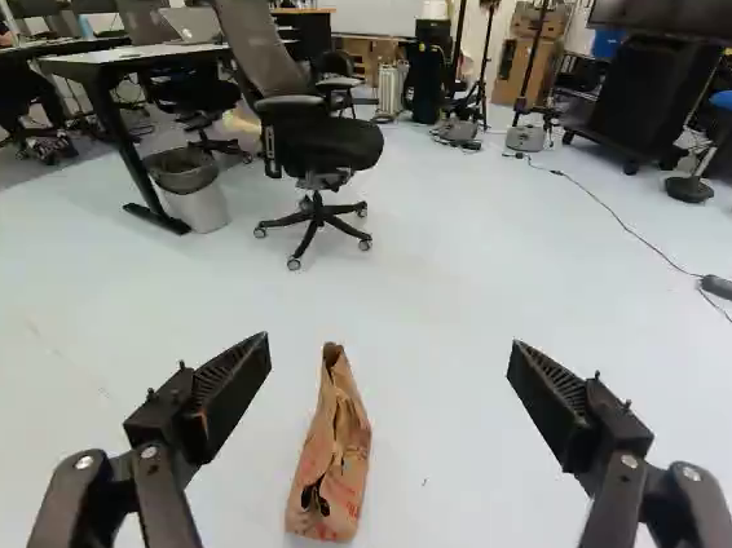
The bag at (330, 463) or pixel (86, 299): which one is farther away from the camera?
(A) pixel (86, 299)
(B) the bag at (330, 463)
(A)
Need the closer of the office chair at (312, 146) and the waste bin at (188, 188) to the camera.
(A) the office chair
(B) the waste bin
(A)
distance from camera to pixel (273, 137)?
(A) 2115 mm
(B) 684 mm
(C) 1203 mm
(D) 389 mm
(C)
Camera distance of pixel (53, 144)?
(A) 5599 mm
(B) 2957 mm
(B)
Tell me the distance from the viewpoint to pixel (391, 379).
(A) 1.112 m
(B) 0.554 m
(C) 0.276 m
(A)
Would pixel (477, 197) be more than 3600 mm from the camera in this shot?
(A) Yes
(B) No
(B)
